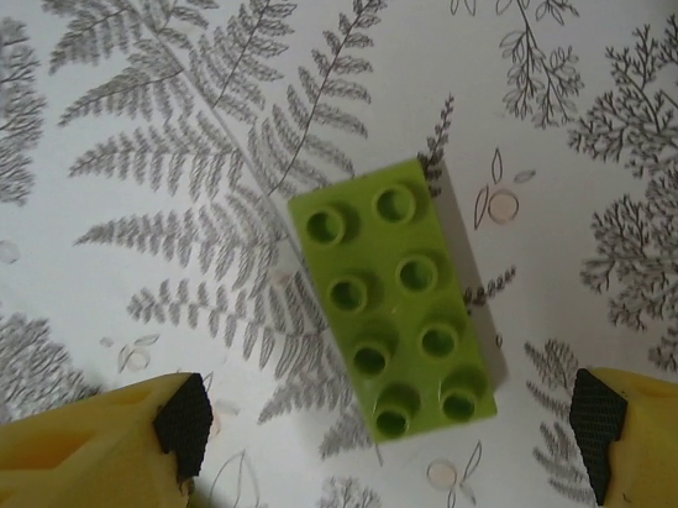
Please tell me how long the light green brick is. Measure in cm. 6.2
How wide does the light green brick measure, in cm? 3.2
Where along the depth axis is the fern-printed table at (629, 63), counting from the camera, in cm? 10.6
